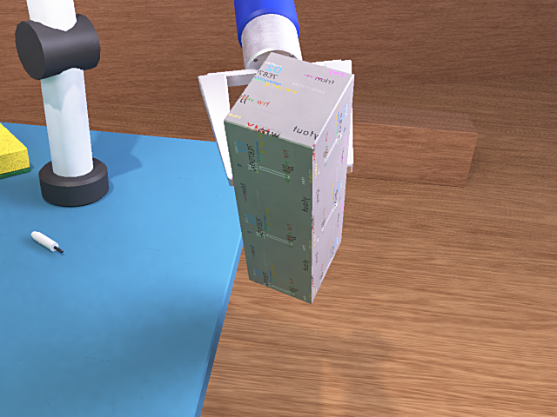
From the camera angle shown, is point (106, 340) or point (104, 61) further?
point (104, 61)

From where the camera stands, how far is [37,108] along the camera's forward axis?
121.19 inches

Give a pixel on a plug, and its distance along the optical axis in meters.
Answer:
[46,241], 0.659 meters

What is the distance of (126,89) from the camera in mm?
3195

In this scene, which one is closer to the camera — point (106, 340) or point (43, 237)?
point (106, 340)

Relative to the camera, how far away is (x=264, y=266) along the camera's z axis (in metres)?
0.525

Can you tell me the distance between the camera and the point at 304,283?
1.699 ft

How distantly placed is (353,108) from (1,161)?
2.051 metres

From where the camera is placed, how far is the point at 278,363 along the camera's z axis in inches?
64.88

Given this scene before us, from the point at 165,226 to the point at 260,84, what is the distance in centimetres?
35.1

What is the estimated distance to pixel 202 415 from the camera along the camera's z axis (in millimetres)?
1479

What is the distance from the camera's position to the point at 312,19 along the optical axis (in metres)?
3.374

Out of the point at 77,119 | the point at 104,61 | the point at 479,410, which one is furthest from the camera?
the point at 104,61

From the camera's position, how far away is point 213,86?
0.549 meters

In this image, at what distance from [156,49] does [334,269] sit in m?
1.725

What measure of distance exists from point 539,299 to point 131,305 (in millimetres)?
1715

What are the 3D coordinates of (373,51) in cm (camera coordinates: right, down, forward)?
(57.1, -94.1, 361.4)

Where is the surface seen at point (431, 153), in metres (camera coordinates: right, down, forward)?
(0.650, -0.235, 2.568)
